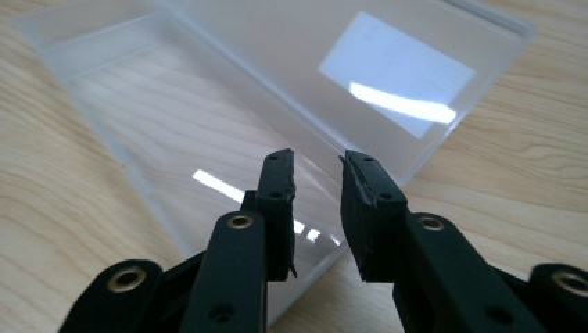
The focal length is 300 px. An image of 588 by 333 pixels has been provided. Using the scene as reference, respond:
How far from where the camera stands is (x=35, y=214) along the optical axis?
0.393 ft

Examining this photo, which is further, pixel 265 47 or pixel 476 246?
pixel 265 47

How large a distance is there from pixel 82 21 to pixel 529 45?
31.2cm

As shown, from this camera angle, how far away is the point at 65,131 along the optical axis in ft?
0.476

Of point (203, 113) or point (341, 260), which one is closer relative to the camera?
point (341, 260)

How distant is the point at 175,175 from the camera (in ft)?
0.439

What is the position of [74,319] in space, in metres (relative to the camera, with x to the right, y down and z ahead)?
(-0.035, 0.025, 0.048)

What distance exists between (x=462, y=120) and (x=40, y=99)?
0.741 ft

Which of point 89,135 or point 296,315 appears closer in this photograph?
point 296,315

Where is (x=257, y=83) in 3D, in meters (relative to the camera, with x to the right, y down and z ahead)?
(-0.021, -0.047, 0.173)

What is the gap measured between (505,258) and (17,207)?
19.8 centimetres

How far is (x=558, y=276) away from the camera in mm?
57

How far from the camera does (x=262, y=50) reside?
19.1cm

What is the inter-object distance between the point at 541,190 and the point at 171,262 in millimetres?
165

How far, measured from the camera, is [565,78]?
19.4cm

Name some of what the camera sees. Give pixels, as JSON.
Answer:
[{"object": "clear plastic case", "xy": [278, 103]}]

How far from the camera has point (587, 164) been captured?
152mm

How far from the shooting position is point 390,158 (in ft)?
0.452
